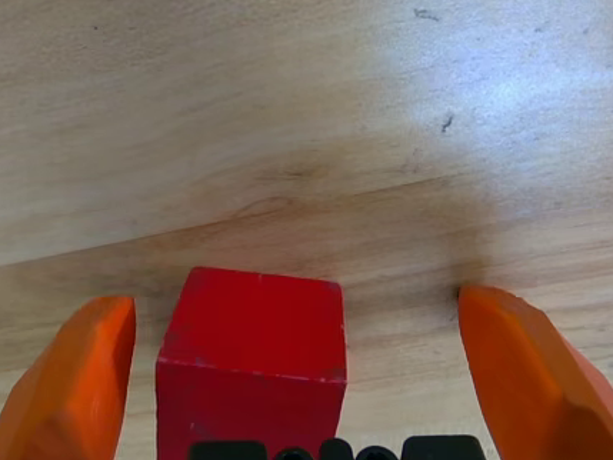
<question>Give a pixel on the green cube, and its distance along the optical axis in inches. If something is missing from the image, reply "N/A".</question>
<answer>N/A</answer>
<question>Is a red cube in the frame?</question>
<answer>Yes</answer>
